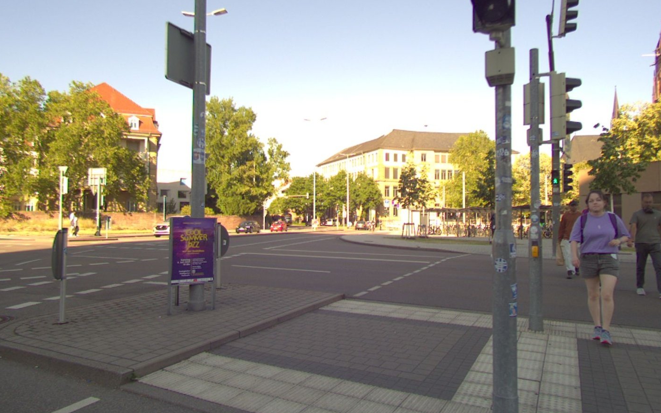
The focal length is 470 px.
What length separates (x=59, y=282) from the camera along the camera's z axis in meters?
10.1

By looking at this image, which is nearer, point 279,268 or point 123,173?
point 279,268

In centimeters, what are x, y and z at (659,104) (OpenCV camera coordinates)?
(4525, -1361, 6516)

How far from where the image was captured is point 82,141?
58.5m

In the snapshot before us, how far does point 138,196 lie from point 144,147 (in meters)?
15.0

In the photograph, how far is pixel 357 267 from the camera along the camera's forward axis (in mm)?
12631

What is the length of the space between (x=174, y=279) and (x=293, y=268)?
3121 millimetres

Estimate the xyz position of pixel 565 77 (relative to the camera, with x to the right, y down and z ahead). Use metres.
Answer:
(2.89, -1.54, 5.80)

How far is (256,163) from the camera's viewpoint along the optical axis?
78.5 metres

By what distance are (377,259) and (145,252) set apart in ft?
29.0

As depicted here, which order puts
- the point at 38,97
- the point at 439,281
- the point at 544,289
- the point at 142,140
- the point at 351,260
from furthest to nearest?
the point at 142,140 > the point at 38,97 > the point at 351,260 > the point at 439,281 > the point at 544,289

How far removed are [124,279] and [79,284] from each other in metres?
0.95

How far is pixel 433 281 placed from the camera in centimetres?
1012

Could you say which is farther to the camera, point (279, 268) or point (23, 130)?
point (23, 130)

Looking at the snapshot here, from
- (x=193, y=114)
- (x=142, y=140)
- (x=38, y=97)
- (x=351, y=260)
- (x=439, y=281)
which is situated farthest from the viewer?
(x=142, y=140)

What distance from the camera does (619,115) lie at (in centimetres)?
7637

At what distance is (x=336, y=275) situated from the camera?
432 inches

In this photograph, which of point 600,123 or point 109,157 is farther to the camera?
point 109,157

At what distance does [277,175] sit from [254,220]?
28.7 feet

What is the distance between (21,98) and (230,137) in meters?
31.0

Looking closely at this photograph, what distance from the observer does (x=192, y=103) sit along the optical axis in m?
6.53

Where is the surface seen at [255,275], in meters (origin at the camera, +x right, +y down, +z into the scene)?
(-1.77, 1.58, 11.09)

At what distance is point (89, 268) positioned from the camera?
41.1 feet
